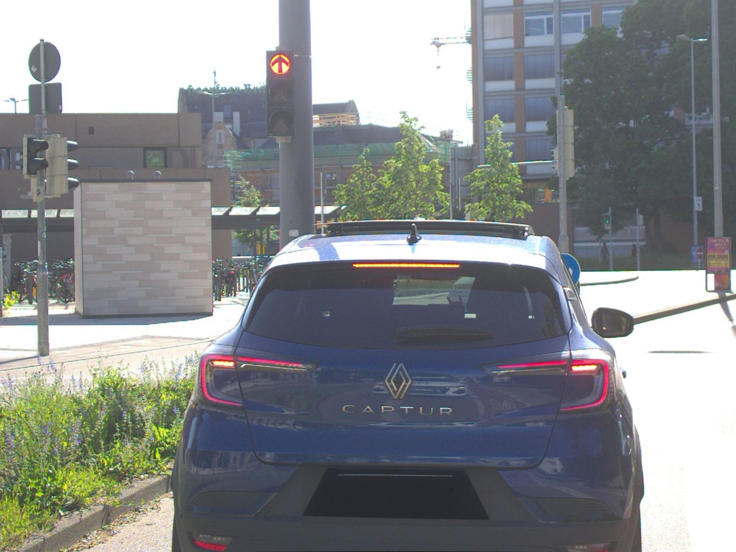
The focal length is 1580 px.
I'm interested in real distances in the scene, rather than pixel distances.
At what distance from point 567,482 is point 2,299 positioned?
2851 cm

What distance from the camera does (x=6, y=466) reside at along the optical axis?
8940 millimetres

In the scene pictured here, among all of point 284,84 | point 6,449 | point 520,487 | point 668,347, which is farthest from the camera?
point 668,347

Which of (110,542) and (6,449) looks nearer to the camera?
(110,542)

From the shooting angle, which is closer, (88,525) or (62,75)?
(88,525)

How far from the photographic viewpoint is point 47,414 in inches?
391

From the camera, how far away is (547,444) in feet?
18.2

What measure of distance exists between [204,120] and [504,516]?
66515 mm

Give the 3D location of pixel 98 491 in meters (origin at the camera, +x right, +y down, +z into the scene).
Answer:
(-1.43, 1.14, 8.39)

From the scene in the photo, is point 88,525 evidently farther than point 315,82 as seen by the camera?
No

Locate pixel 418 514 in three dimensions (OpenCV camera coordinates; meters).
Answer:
(0.18, 0.83, 5.53)

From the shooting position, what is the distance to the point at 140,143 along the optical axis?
70.5 metres

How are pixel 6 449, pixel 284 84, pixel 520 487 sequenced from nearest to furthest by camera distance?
pixel 520 487
pixel 6 449
pixel 284 84

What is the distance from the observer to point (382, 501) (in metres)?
5.70

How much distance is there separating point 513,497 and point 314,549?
71 cm

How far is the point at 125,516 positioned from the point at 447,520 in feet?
10.9

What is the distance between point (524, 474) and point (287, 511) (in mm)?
879

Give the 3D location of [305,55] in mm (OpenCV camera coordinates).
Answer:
(-586, -2046, 14706)

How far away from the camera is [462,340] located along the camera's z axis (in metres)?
5.55

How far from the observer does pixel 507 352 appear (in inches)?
218

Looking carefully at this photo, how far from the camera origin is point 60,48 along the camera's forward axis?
75.8 feet

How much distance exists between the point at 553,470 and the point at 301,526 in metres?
0.91

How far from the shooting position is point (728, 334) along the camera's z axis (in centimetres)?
2415
